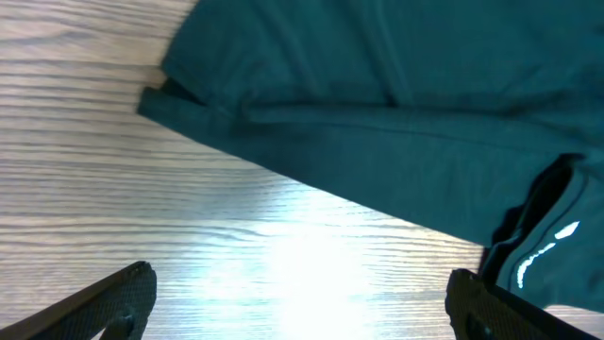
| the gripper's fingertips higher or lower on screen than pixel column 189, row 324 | Higher |
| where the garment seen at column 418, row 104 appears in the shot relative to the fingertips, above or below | Above |
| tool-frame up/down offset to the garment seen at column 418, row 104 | Up 1.6cm |
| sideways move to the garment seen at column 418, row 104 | Right 8.7cm |
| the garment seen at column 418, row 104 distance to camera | 22.9cm |
